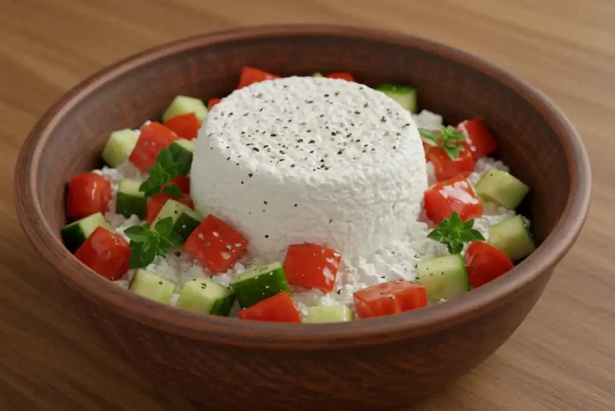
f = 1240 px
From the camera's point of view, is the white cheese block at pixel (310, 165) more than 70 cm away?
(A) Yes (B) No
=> (B)
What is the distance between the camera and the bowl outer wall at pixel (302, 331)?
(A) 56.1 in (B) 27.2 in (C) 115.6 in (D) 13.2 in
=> (D)
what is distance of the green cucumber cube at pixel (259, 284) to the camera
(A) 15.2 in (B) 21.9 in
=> (A)
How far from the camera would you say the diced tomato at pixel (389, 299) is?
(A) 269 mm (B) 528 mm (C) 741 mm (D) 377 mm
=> (D)
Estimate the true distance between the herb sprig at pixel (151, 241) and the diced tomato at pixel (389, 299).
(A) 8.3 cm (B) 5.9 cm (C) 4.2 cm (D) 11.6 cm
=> (A)
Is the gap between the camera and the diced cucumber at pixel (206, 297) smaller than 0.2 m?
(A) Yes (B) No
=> (B)
